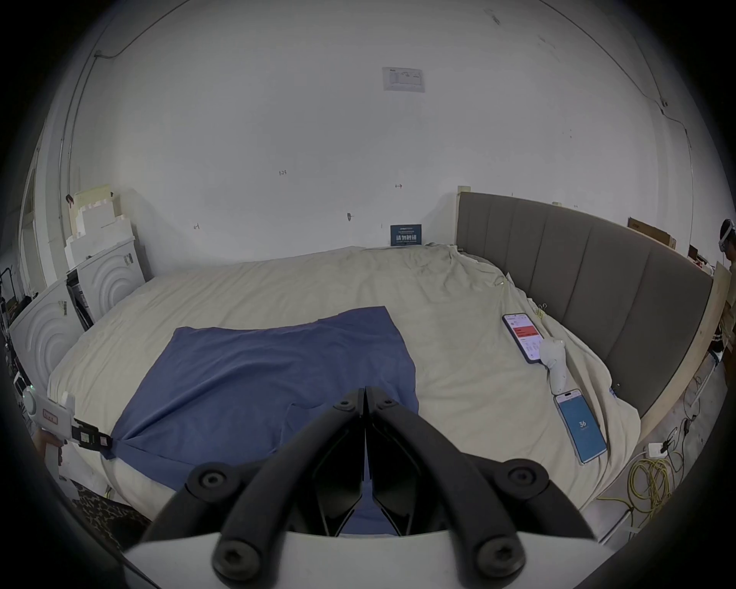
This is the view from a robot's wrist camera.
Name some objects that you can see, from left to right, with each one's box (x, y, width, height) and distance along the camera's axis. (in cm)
dark blue sign: [391, 224, 31, 22], 118.4 cm
smartphone: [502, 313, 41, 51], 42.3 cm

